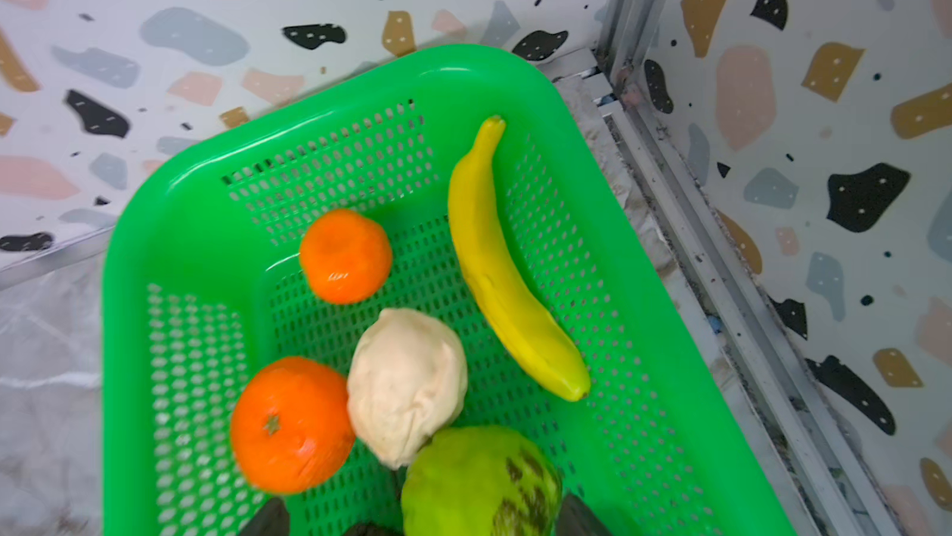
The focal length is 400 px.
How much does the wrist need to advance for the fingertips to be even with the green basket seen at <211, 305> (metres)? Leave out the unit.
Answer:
0.172
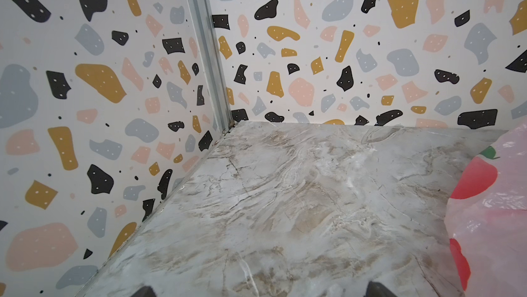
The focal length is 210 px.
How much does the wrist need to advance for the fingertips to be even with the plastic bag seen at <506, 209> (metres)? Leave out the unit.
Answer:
0.076
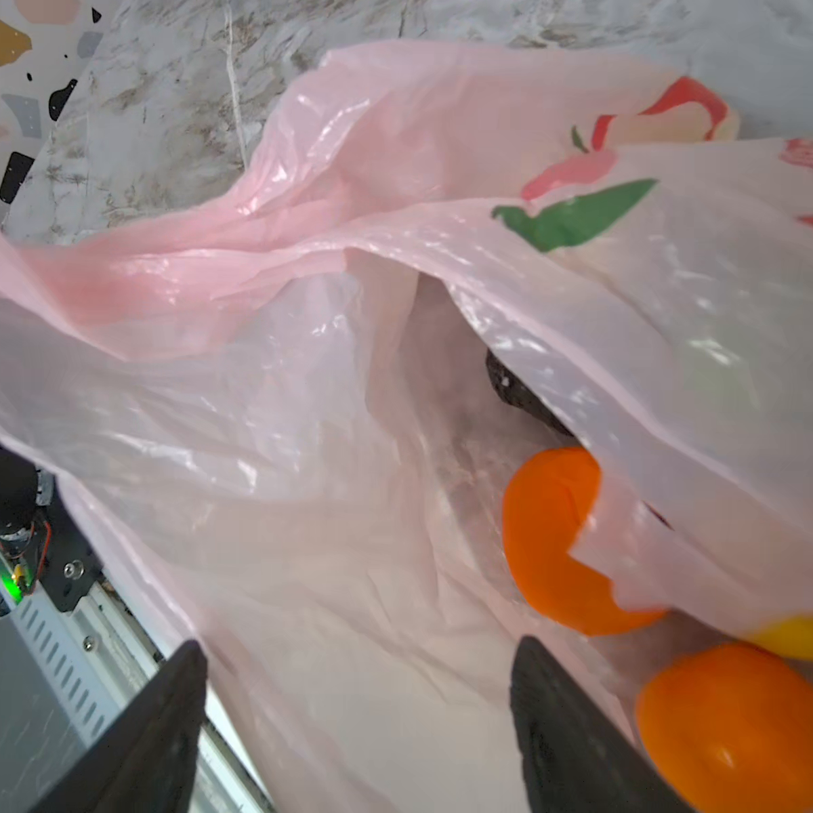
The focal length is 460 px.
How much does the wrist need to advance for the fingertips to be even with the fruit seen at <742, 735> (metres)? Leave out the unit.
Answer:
0.027
